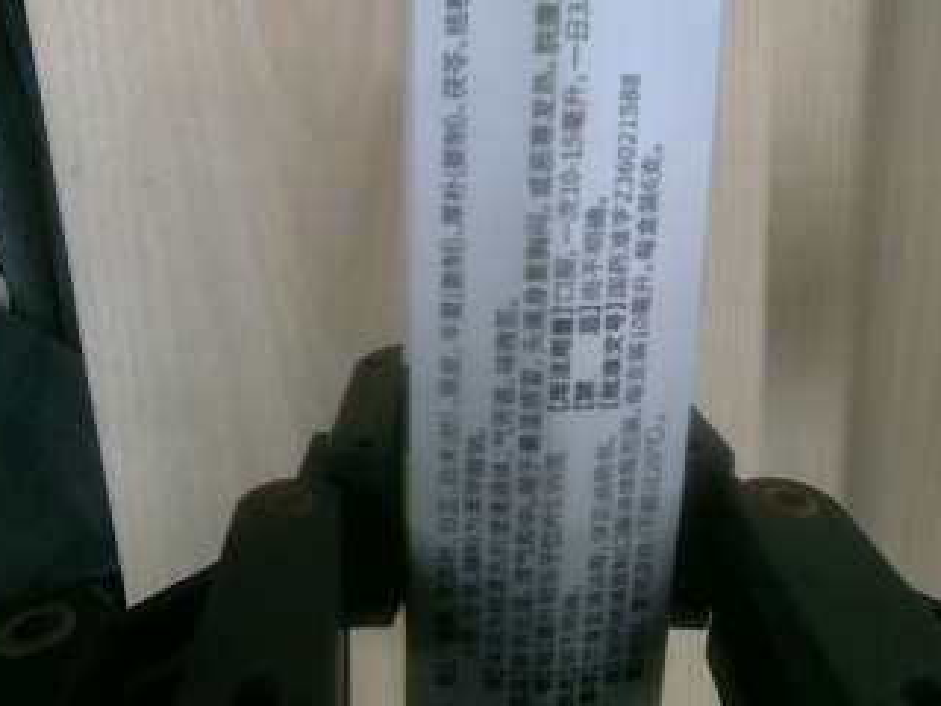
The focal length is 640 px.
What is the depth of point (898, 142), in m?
0.151
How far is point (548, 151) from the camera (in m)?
0.062
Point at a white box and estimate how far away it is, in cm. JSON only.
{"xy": [548, 295], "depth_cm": 6.5}
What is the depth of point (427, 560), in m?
0.072
